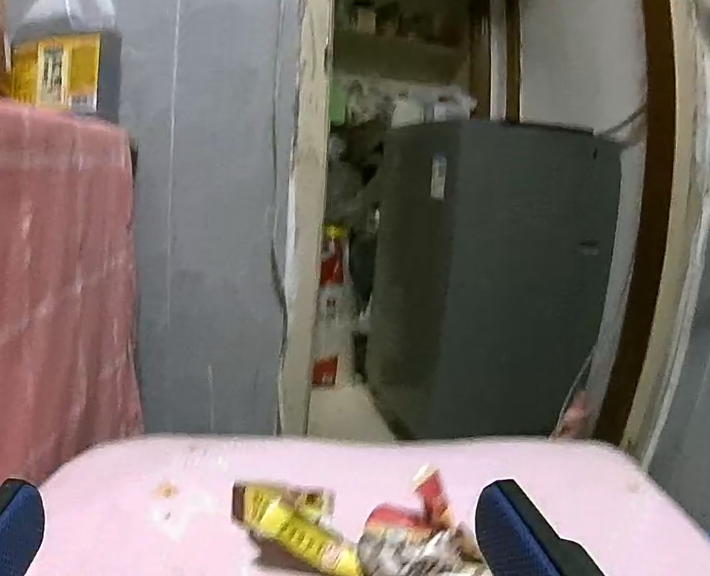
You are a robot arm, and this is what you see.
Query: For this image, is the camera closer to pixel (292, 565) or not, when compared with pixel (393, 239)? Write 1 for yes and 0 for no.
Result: 1
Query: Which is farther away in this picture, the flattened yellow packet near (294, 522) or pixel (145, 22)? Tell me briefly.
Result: Pixel (145, 22) is farther.
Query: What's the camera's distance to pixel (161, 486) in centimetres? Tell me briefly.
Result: 27.8 centimeters from the camera.
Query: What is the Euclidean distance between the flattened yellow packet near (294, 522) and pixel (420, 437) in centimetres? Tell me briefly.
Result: Best guess: 104.1 centimeters.
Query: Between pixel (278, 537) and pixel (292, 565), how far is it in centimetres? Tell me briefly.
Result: Somewhere around 3.1 centimeters.
